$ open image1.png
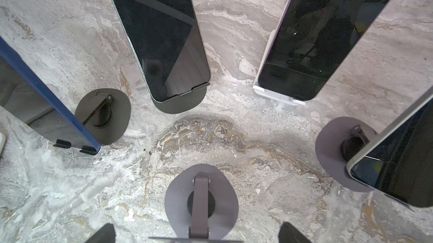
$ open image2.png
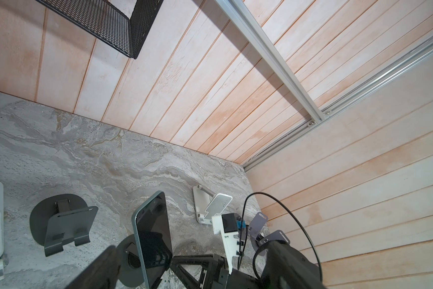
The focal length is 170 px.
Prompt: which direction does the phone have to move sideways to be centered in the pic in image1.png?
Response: left

